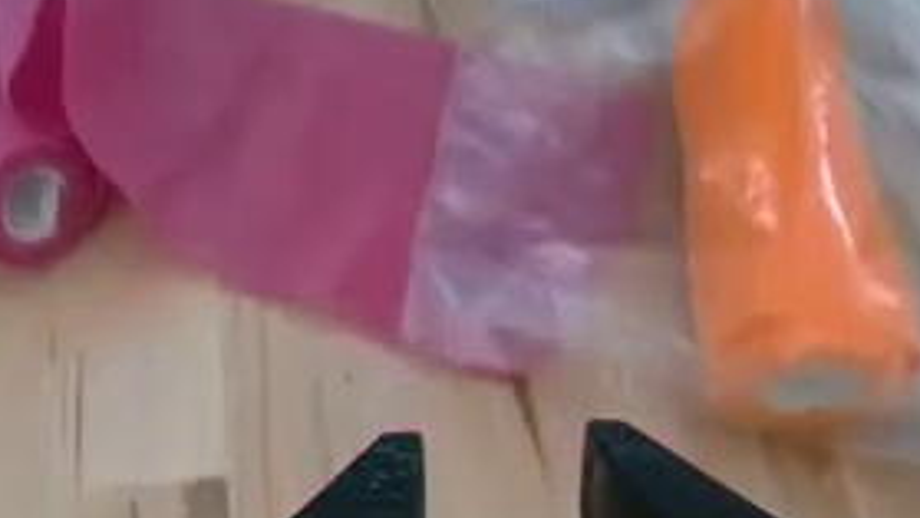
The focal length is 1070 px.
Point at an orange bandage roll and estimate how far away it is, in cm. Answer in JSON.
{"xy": [793, 196], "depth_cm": 22.9}
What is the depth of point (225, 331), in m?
0.262
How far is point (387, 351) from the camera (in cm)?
25.7
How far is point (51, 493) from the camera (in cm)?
24.0
